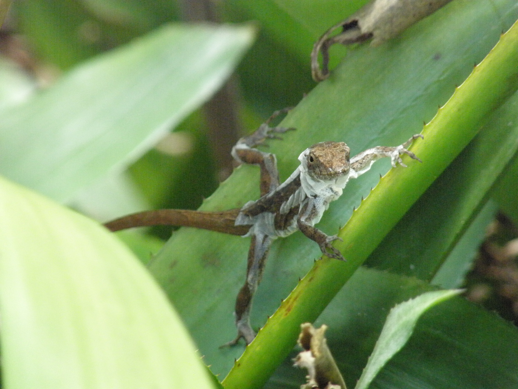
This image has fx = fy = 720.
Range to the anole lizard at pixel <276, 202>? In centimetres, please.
16 cm.

